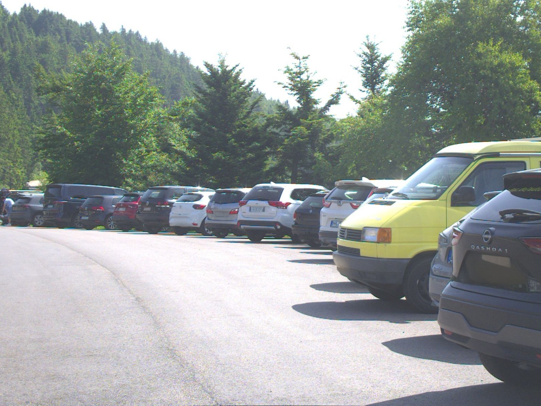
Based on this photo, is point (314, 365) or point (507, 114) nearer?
point (314, 365)

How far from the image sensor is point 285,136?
52537mm

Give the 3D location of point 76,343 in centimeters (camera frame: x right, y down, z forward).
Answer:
(-176, 127, 1053)

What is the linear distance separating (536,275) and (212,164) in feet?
156

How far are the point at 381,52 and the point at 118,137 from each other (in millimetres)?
15631

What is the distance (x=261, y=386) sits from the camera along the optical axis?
8.31 m

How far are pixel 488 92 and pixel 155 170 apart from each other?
1009 inches

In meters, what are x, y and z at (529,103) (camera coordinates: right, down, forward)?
(7.40, -2.83, 33.08)

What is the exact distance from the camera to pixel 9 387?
8.38m

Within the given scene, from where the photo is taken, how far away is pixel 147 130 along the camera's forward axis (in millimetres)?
59440

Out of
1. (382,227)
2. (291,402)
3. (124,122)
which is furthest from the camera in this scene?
(124,122)

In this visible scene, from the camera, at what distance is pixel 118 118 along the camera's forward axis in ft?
198

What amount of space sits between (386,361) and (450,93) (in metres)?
26.3

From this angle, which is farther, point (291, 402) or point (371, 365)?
point (371, 365)

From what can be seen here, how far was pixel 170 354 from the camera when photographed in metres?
9.89

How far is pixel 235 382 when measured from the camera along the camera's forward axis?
8.50 metres

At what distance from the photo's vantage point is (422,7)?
3563 cm

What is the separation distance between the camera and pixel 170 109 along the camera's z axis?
6251 cm

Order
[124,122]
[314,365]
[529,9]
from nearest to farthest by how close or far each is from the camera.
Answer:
[314,365] < [529,9] < [124,122]

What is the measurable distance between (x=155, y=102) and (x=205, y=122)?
6640mm

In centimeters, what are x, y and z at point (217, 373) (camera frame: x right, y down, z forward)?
(-40, 129, 885)

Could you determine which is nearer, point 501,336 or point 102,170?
point 501,336

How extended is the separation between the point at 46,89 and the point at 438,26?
38.0m
